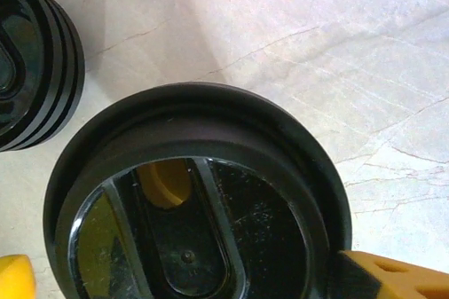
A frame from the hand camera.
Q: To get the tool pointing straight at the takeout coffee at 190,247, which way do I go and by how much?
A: right by 0.002 m / up by 0.006 m
